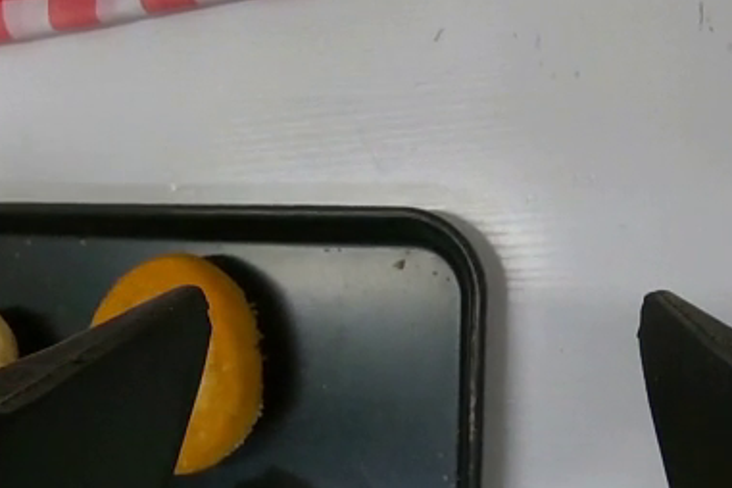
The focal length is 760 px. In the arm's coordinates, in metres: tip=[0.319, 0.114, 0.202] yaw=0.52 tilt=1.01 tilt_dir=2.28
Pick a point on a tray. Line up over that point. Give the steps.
Tray: at (362, 446)
Spot straight below the gripper: (562, 300)
Error right in the image ≈ -0.091 m
Error up in the image ≈ -0.067 m
Image right, in the arm's axes = (cos(yaw), sin(yaw)) = (cos(0.52), sin(0.52)) = (0.868, 0.497)
Image up, in the arm's axes = (-sin(yaw), cos(yaw)) = (-0.497, 0.868)
Move = error right × image right + error up × image up = -0.091 × (0.868, 0.497) + (-0.067) × (-0.497, 0.868) = (-0.046, -0.103) m
Goal = tip + move = (0.319, 0.114) + (-0.046, -0.103) = (0.273, 0.011) m
Distance to move = √((-0.046)² + (-0.103)²) = 0.113 m
Lined up already (within 0.02 m)? 0.113 ≥ 0.02, so no
